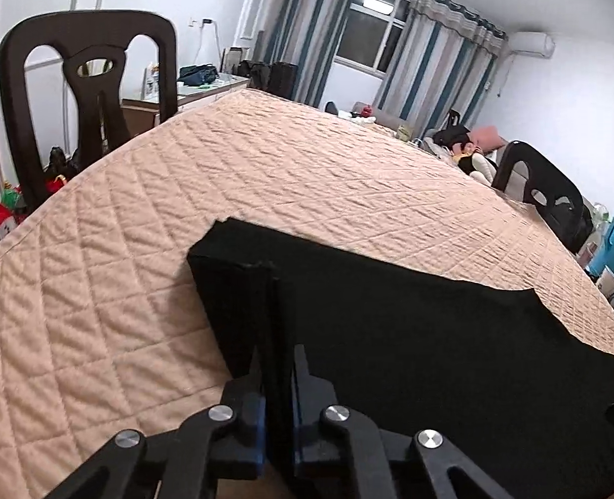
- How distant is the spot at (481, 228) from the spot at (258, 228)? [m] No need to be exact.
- Roughly 0.35 metres in a straight line.
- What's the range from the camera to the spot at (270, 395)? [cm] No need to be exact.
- Around 9 centimetres.
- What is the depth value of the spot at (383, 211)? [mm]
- Its depth is about 312 millimetres.
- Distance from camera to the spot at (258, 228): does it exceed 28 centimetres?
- Nope.
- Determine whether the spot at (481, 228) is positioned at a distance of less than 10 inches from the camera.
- Nope.
